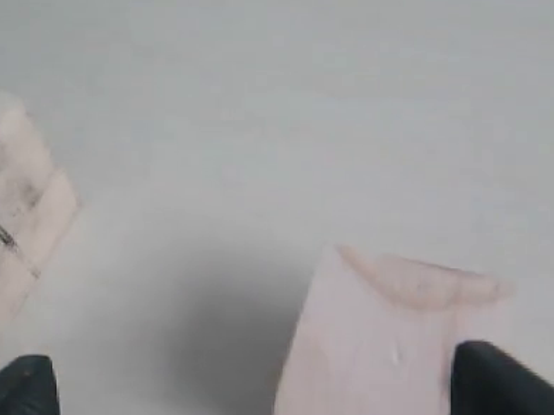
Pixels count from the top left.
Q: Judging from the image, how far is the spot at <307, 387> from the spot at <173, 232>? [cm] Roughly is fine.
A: Approx. 12cm
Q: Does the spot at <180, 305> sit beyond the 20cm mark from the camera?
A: Yep
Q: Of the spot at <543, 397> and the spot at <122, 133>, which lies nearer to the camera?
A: The spot at <543, 397>
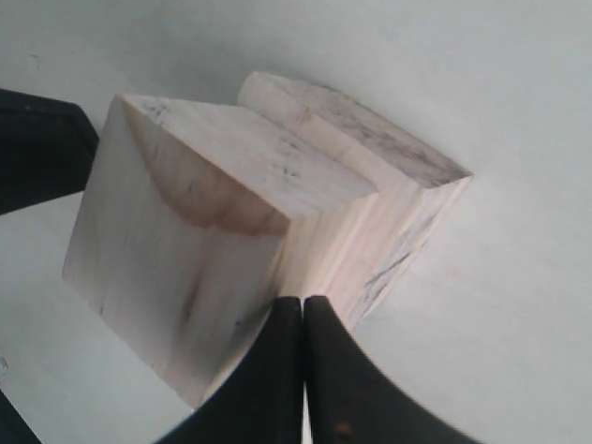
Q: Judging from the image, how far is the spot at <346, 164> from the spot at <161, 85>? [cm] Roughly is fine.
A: Approx. 19cm
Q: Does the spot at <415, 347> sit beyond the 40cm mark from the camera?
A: Nope
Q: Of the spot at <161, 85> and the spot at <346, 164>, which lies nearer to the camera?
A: The spot at <346, 164>
